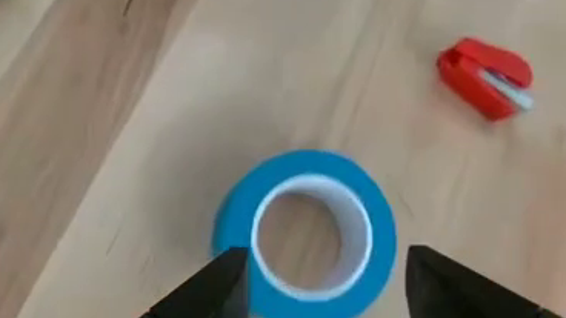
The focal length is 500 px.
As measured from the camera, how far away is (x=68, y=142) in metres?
0.18

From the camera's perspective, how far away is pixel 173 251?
7.00 inches

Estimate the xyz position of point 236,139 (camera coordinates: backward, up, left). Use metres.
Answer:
(-0.194, 0.008, 0.018)

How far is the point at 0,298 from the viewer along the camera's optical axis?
160 millimetres

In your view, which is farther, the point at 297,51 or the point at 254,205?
the point at 297,51

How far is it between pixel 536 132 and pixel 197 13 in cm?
16.4

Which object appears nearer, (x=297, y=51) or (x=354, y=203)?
(x=354, y=203)

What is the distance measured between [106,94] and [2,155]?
1.61 inches

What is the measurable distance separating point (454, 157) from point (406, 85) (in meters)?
0.04

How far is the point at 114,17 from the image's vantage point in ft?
0.63

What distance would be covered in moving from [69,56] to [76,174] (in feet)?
0.14

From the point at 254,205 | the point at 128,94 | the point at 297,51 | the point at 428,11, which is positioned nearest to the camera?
the point at 254,205

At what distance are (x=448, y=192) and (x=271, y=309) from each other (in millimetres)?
100

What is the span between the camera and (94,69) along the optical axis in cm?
18.5

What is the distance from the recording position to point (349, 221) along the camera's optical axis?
18.5cm

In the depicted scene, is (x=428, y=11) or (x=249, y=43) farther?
(x=428, y=11)

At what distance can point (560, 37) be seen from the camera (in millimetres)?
252

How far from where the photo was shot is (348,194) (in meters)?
0.17

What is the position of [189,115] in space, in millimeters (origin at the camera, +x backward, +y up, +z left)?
(-191, 16, 35)

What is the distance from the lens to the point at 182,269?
17.7 centimetres

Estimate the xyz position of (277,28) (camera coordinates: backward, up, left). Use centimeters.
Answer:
(-20.9, 5.4, 0.2)

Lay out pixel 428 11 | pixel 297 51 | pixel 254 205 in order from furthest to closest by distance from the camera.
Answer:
pixel 428 11
pixel 297 51
pixel 254 205

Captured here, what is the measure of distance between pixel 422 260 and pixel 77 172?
0.13 m
